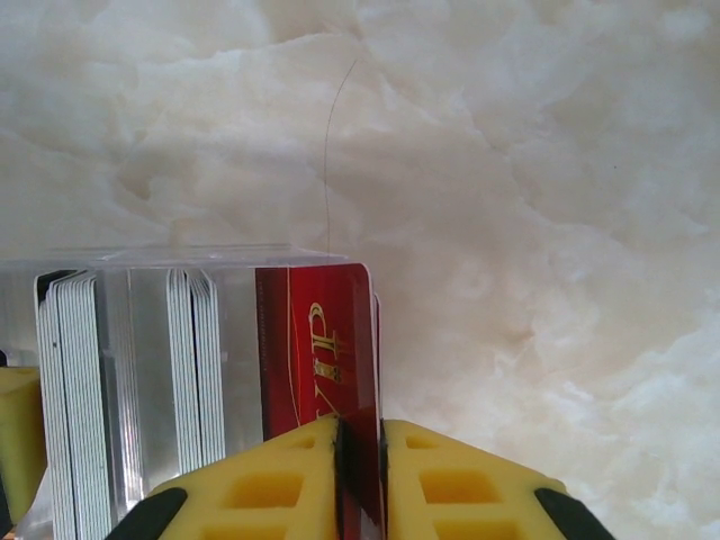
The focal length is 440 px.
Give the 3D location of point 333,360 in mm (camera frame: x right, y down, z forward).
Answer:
(-6, 19, 99)

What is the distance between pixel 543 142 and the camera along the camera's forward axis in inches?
6.47

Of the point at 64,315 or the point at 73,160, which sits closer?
the point at 64,315

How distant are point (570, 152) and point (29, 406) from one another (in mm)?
191

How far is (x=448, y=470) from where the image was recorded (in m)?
0.07

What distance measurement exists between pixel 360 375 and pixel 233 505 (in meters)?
0.03

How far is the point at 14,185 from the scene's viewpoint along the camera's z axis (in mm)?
162

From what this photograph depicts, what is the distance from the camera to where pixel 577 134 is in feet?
0.54

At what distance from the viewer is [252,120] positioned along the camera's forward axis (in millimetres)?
162

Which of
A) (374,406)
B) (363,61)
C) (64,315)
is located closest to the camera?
(374,406)

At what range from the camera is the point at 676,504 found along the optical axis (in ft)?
0.58

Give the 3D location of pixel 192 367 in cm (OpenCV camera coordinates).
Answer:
(-3.8, 2.1, 10.0)

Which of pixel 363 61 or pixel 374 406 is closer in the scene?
pixel 374 406

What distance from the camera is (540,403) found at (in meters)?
0.17

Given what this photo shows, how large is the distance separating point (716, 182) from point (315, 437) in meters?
0.18

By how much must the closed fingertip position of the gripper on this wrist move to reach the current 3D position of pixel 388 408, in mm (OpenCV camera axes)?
(10, 17, 79)

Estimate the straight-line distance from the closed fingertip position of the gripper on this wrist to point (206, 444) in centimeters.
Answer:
3.7

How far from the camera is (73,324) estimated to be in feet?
0.36

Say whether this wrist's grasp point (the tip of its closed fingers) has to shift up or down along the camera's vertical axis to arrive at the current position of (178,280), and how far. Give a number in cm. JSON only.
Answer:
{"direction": "up", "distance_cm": 3.4}

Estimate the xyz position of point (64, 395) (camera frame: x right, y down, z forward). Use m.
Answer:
(-0.075, 0.031, 0.112)

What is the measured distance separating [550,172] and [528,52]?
45 millimetres

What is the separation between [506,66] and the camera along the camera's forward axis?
0.530 feet

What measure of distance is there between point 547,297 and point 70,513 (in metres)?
0.17

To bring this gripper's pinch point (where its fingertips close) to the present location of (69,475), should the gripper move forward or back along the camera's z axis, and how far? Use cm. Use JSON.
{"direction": "forward", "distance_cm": 2.0}

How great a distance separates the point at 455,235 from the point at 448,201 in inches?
0.51

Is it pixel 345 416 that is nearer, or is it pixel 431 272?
pixel 345 416

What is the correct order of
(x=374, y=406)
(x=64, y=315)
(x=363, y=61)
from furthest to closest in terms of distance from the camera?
1. (x=363, y=61)
2. (x=64, y=315)
3. (x=374, y=406)
